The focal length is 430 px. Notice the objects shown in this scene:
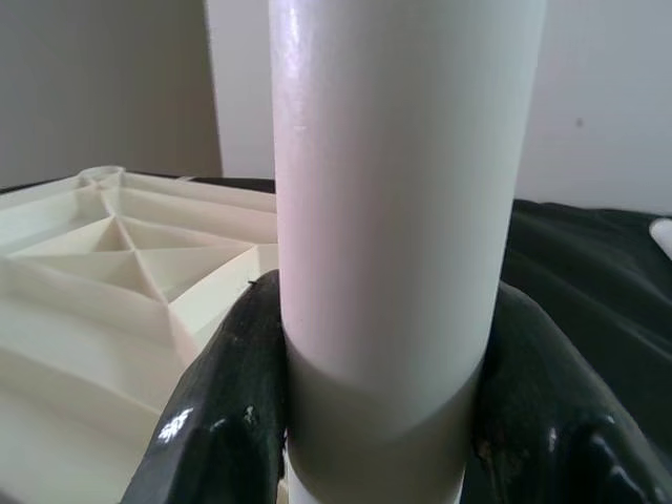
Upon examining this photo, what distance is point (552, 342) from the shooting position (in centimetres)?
6.2

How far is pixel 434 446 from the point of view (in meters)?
0.067

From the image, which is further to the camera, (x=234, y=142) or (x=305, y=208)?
(x=234, y=142)

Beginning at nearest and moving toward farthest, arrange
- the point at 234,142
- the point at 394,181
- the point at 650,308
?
the point at 394,181
the point at 650,308
the point at 234,142

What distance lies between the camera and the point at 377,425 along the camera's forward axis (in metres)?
0.064

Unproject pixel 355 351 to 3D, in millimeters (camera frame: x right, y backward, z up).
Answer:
(3, -60, -15)

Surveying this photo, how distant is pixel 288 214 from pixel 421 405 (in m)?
0.035

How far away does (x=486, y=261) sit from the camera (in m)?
0.060

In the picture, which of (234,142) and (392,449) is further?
(234,142)

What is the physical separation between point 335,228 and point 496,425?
37mm

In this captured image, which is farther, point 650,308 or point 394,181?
point 650,308

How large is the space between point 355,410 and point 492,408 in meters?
0.021

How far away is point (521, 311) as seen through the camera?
2.69 inches

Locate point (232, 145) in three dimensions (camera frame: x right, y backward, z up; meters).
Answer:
(-0.144, -0.586, 0.141)

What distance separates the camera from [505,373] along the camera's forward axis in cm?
6.2

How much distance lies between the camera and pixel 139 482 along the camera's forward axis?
0.056 m

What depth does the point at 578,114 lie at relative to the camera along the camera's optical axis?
467mm

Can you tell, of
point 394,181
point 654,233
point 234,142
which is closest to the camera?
point 394,181

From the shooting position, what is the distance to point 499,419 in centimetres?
6.1

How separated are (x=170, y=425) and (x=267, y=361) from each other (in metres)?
0.016

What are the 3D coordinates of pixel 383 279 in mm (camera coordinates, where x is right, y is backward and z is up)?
(6, -57, -4)

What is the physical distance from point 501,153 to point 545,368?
0.030 meters

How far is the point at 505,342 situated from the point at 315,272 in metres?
0.031
